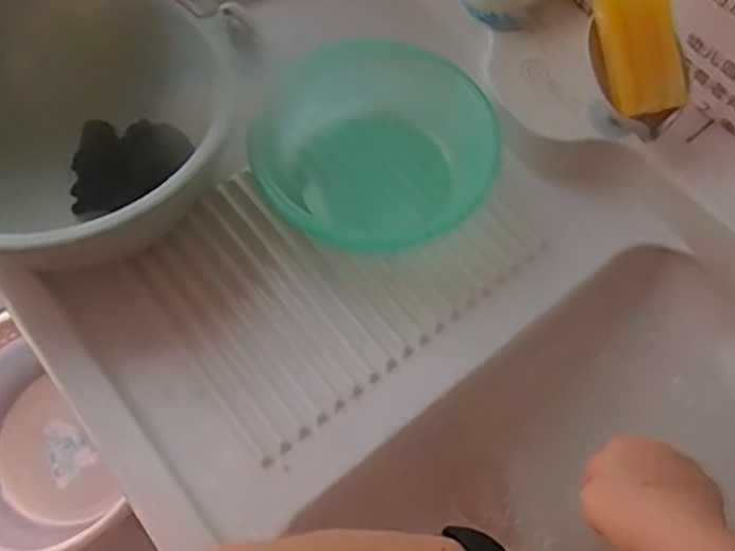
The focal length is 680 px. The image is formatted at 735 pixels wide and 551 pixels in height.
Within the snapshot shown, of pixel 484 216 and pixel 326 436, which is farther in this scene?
pixel 484 216

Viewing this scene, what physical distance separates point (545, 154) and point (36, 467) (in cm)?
92.4

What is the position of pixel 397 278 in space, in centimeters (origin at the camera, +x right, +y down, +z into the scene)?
(2.8, 0.2, 63.2)

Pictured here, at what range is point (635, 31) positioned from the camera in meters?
0.560

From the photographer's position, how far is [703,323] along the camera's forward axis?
65.7 centimetres

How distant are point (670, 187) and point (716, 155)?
51mm

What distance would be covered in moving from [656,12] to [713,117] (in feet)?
0.479

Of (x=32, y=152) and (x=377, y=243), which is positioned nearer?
(x=377, y=243)

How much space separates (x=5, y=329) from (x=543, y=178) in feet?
2.799

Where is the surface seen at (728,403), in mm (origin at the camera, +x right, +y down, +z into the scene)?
(350, 124, 651)

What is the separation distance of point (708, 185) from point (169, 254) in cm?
51.2

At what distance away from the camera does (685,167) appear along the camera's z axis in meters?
0.643

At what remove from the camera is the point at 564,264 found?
648 mm

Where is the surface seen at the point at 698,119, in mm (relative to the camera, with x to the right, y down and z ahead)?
(321, -151, 651)

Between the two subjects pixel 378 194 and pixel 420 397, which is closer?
pixel 420 397

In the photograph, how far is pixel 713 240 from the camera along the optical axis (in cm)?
63.7

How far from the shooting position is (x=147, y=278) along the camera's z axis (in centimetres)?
63.5

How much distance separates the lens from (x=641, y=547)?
1.203 feet

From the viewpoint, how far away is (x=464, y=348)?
0.610 metres

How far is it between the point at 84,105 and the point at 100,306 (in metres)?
0.198

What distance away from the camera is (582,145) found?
2.166 ft
